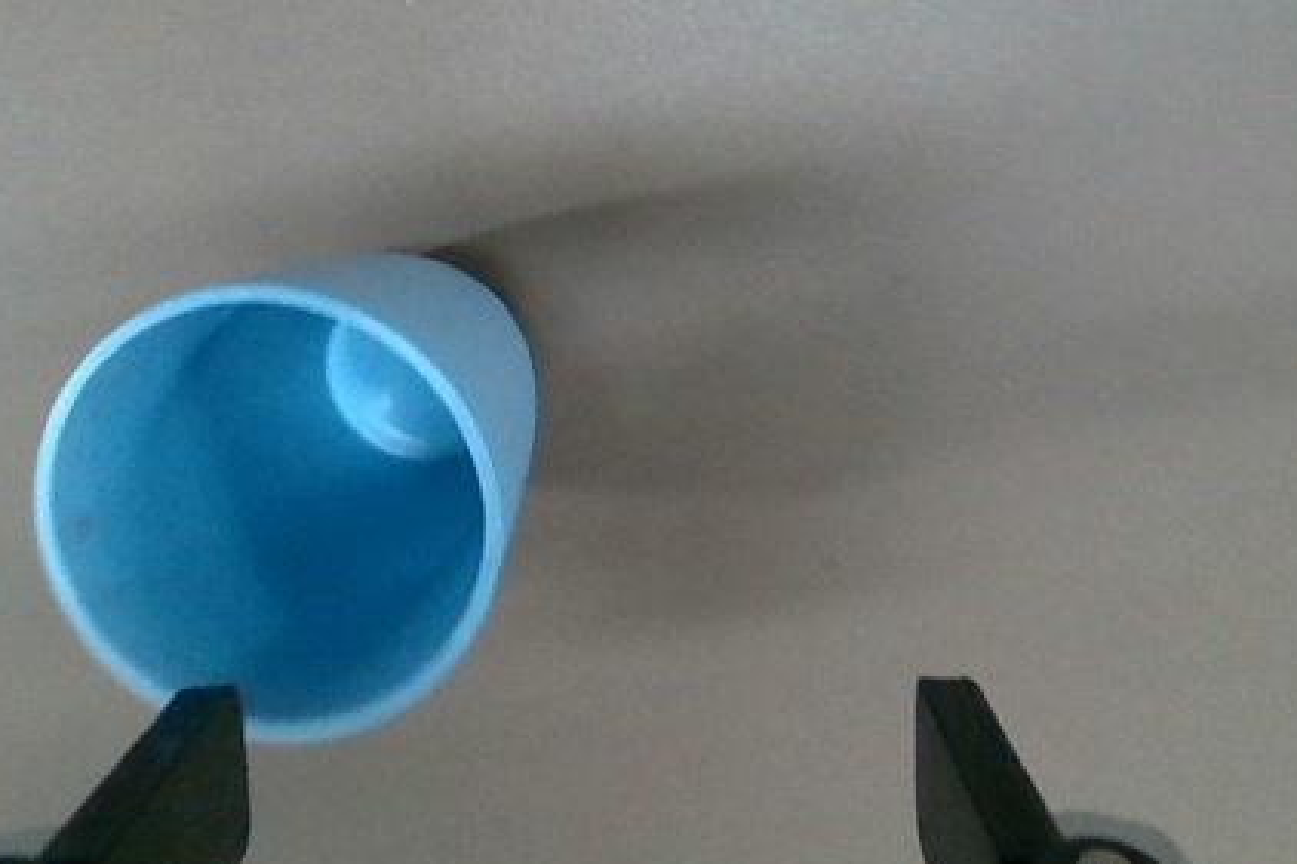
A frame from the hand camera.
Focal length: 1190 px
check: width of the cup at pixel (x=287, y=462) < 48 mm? no
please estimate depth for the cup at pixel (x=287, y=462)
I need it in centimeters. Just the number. 28.0
